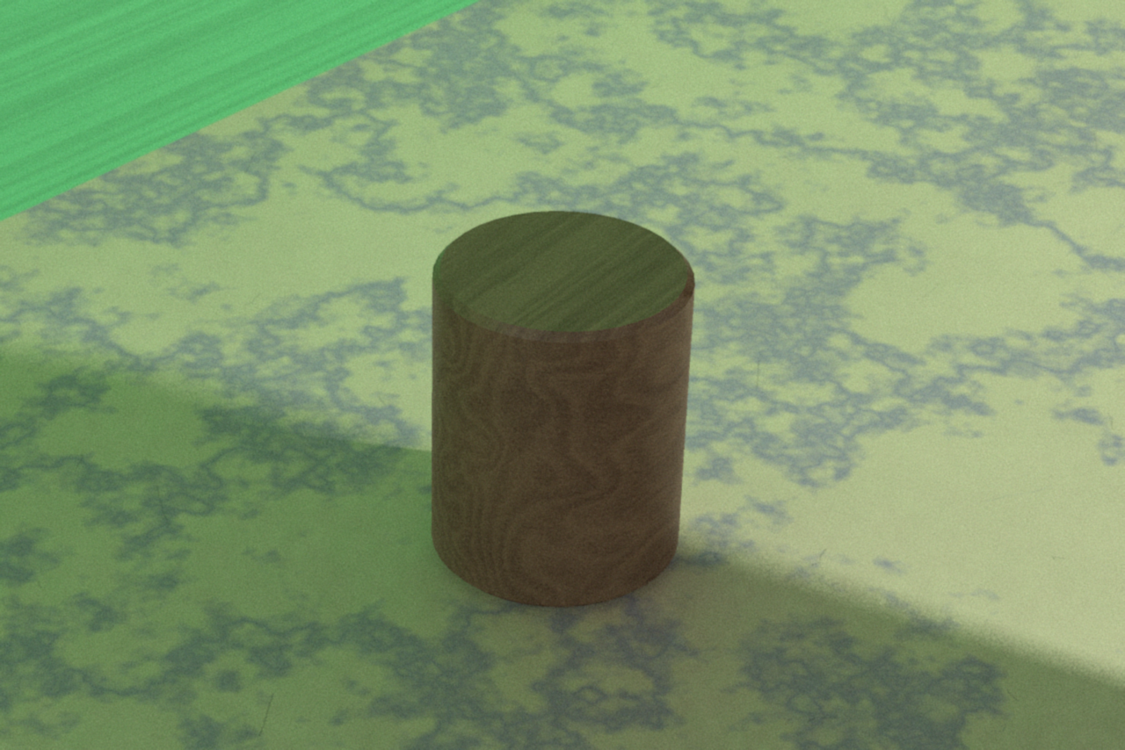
What is the range offset of the spot at column 956, row 9 behind the cylinder located at column 559, row 406?
=> 27.0 cm
Camera distance of the spot at column 519, row 742?
=> 44.7 cm
Say the depth of the spot at column 575, row 324.
=> 45.1 cm
Is the spot at column 539, row 539 nearer than 60 cm to the camera or not?
=> yes
If I'm looking through this camera, how far away is the spot at column 689, row 333?
=> 46.8 cm
